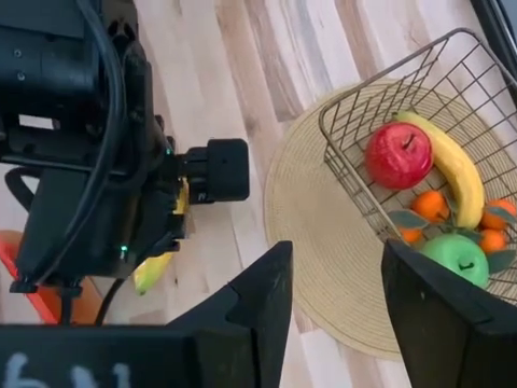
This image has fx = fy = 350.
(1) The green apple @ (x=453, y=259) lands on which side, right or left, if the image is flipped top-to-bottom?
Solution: right
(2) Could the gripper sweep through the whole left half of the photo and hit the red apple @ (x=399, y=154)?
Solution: no
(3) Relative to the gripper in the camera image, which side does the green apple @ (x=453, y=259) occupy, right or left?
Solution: right
